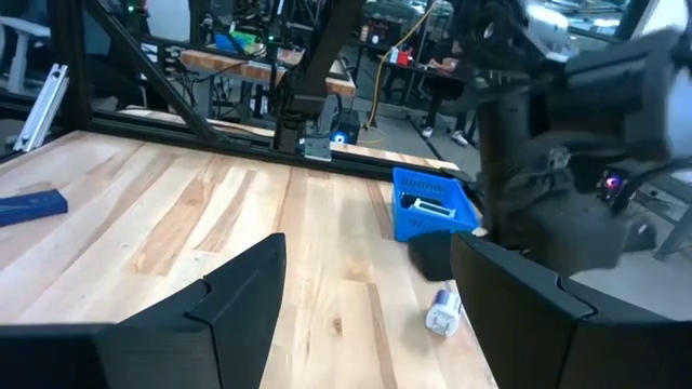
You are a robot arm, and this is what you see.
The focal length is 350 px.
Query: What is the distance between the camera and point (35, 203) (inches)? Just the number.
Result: 15.0
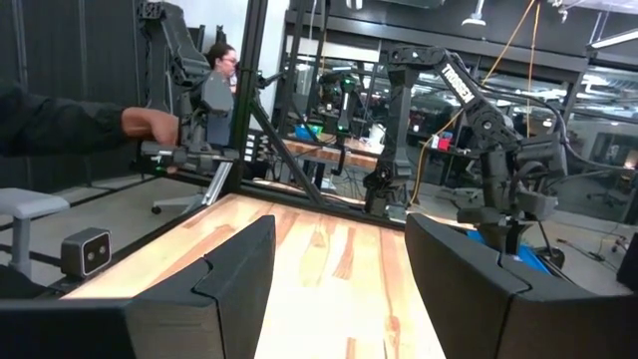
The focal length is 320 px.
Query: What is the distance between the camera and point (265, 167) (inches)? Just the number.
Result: 78.6
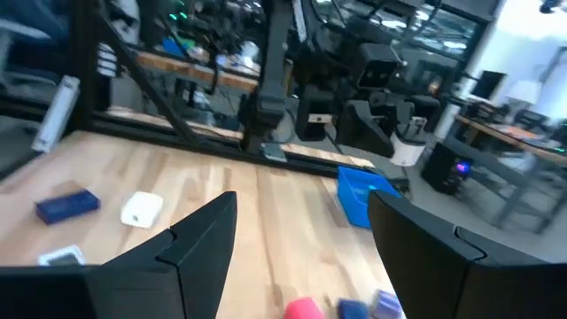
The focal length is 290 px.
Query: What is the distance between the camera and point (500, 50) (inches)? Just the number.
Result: 191.0
